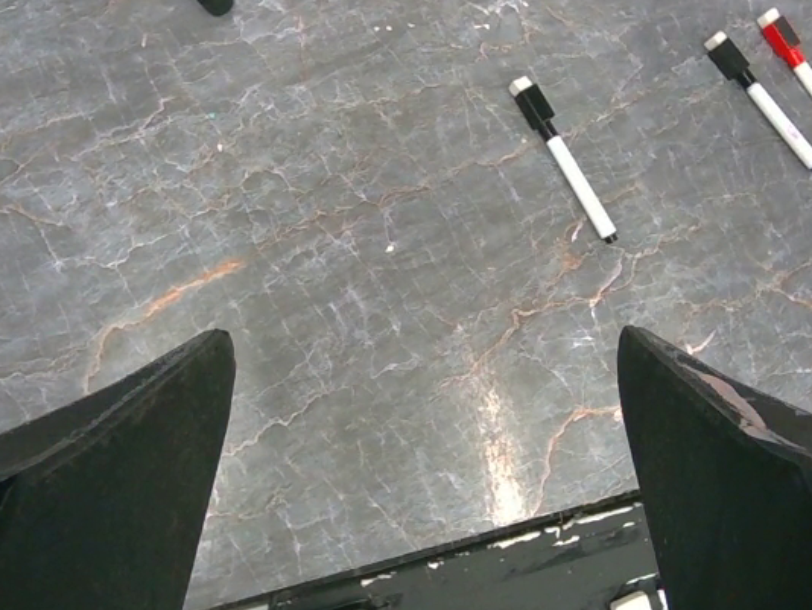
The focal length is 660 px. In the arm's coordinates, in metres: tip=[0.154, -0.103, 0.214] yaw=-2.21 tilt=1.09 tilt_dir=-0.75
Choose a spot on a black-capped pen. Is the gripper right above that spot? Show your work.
Black-capped pen: at (560, 160)
Going straight down, the gripper lands at: (348, 375)
Error right in the picture ≈ 0.123 m
Error up in the picture ≈ 0.125 m
Picture right, in the arm's axes = (cos(yaw), sin(yaw)) = (cos(-2.21), sin(-2.21)) = (-0.597, -0.803)
Picture up, in the arm's axes = (-sin(yaw), cos(yaw)) = (0.803, -0.597)
Move = error right * picture right + error up * picture up = 0.123 * (-0.597, -0.803) + 0.125 * (0.803, -0.597) = (0.027, -0.173) m
Target = tip + move = (0.154, -0.103) + (0.027, -0.173) = (0.181, -0.276) m
Distance to move = sqrt(0.027^2 + (-0.173)^2) = 0.175 m
Lined up (within 0.02 m)? 0.175 >= 0.02, so no
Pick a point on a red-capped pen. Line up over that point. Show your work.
Red-capped pen: at (809, 79)
Going straight down, the gripper lands at: (348, 375)
Error right in the picture ≈ 0.304 m
Error up in the picture ≈ 0.194 m
Picture right, in the arm's axes = (cos(yaw), sin(yaw)) = (cos(-2.21), sin(-2.21)) = (-0.597, -0.803)
Picture up, in the arm's axes = (-sin(yaw), cos(yaw)) = (0.803, -0.597)
Move = error right * picture right + error up * picture up = 0.304 * (-0.597, -0.803) + 0.194 * (0.803, -0.597) = (-0.026, -0.360) m
Target = tip + move = (0.154, -0.103) + (-0.026, -0.360) = (0.128, -0.463) m
Distance to move = sqrt((-0.026)^2 + (-0.360)^2) = 0.361 m
Lined up to begin with (within 0.02 m)? 0.361 >= 0.02, so no
